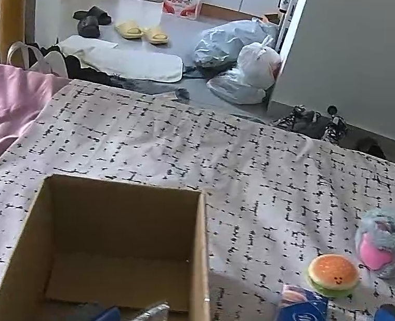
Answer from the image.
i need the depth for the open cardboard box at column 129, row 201 36.0 centimetres.
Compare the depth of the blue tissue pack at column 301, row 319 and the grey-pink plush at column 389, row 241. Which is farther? The grey-pink plush.
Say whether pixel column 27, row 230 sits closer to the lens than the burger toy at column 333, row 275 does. Yes.
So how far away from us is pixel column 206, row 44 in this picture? 175.3 centimetres.
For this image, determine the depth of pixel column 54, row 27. 180.0 centimetres.
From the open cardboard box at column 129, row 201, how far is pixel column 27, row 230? 10.2 centimetres.
